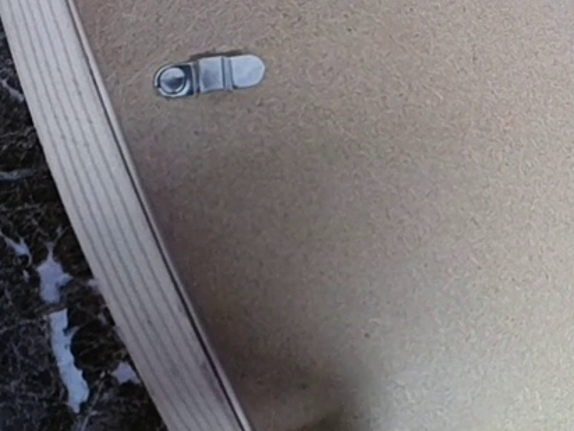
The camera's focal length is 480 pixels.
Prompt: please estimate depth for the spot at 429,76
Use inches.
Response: 4.7 in.

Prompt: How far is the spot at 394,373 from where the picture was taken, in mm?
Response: 114 mm.

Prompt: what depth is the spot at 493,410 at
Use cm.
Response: 12.3 cm.

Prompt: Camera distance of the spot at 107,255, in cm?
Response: 9.0 cm.

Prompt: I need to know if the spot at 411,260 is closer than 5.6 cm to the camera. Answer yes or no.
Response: No.

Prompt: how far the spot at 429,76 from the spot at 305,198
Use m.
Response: 0.049 m.

